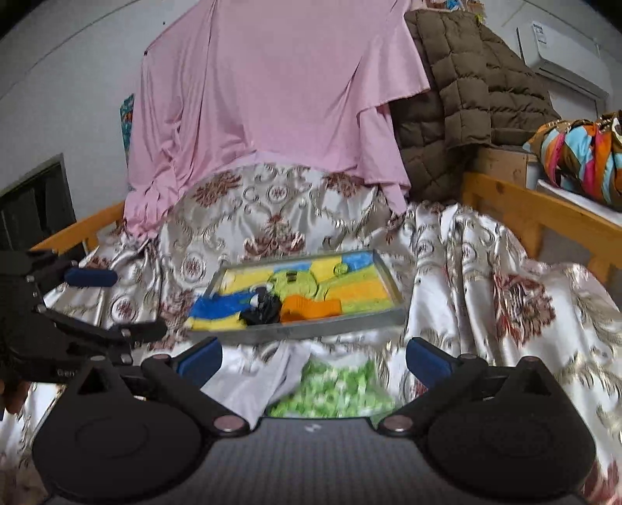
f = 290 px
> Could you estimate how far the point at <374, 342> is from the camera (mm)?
407 millimetres
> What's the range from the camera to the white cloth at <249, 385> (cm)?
29.5 centimetres
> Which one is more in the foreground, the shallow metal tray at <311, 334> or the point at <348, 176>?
The shallow metal tray at <311, 334>
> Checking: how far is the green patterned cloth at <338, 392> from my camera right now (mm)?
282 millimetres
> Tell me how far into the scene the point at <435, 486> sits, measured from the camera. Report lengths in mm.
36 millimetres
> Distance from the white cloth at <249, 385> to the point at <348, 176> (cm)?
69.7 centimetres
